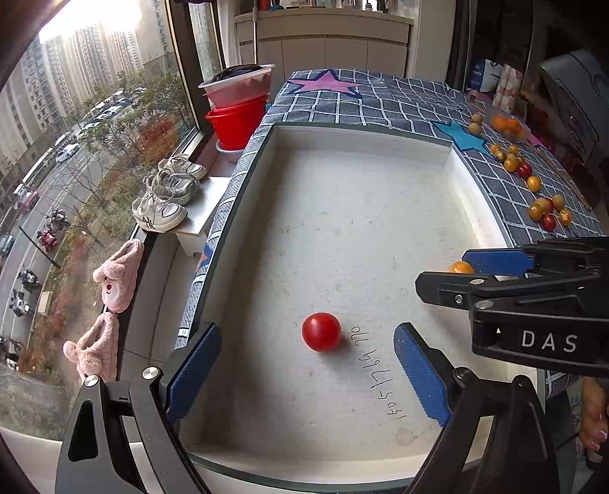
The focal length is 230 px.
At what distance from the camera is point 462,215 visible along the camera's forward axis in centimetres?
18.9

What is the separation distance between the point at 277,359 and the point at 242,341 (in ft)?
0.078

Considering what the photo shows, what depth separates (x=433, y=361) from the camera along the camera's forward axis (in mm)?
75

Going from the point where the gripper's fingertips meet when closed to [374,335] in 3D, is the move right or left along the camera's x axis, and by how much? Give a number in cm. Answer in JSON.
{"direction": "right", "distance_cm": 4.1}

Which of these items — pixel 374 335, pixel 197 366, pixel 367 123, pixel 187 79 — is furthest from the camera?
pixel 187 79

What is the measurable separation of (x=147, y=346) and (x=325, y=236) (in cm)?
79.2

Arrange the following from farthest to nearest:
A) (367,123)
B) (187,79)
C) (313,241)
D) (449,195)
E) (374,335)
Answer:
(187,79), (367,123), (449,195), (313,241), (374,335)

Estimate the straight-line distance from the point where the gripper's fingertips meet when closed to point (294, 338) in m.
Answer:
0.014

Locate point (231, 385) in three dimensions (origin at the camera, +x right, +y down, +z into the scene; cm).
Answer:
(-4.3, 7.2, 11.6)

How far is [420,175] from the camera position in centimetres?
22.0

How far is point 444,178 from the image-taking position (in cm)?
22.1

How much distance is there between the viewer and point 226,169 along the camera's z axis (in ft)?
3.770

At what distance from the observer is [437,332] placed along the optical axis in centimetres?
13.0

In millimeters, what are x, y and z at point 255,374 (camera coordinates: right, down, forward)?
(-29, 65, 120)

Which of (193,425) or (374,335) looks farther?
(374,335)

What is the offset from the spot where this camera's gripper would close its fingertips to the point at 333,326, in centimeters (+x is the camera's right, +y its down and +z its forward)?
(1.4, 0.0, -1.3)

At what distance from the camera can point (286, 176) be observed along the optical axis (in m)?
0.217

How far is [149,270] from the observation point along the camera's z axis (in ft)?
2.284

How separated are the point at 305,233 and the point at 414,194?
0.115 m

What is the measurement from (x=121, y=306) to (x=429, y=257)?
740 mm

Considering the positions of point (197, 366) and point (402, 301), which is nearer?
point (197, 366)

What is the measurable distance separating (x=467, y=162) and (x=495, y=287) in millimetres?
272

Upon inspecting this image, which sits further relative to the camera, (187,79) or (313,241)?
(187,79)

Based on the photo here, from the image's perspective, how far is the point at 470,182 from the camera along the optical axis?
18.4 centimetres

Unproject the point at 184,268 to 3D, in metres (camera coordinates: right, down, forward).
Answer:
(-0.477, 0.033, 0.828)

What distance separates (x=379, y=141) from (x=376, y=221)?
0.113m

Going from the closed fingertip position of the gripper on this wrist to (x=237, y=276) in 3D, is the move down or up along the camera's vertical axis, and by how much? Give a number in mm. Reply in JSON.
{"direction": "up", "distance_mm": 24}
